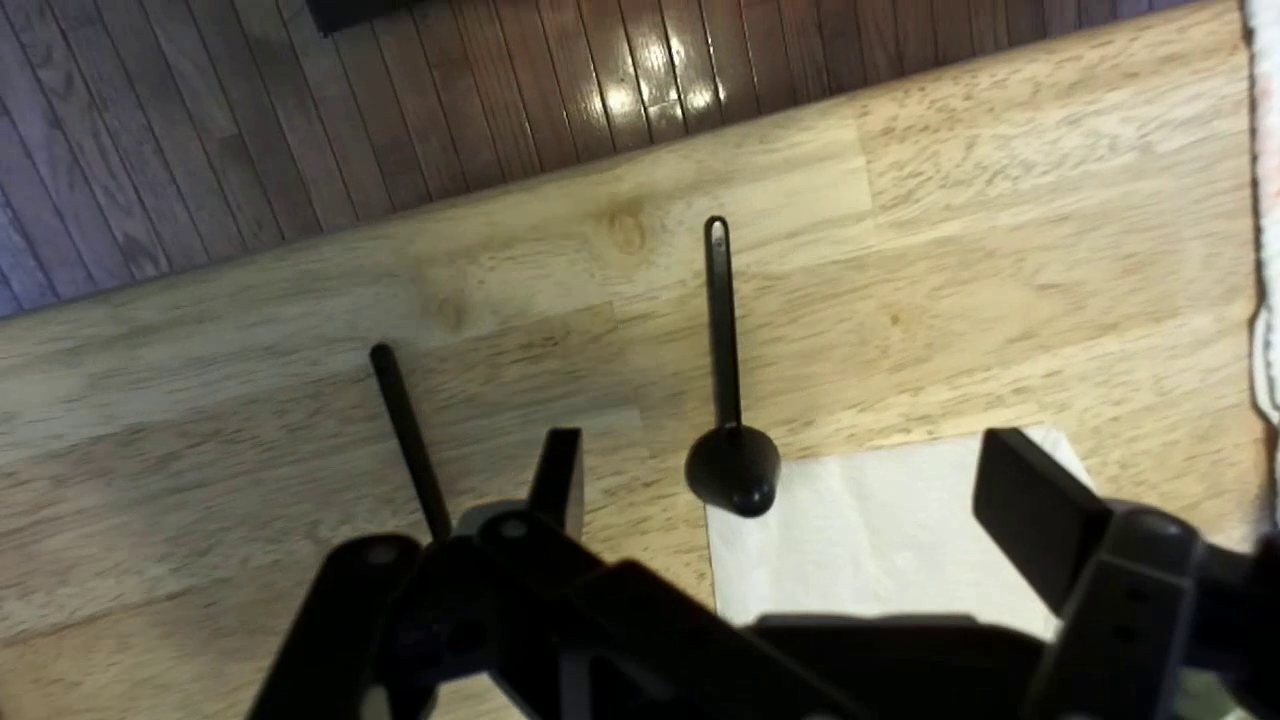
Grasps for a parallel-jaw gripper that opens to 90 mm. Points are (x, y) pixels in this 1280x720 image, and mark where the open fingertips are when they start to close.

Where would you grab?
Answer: [[712, 530], [753, 386]]

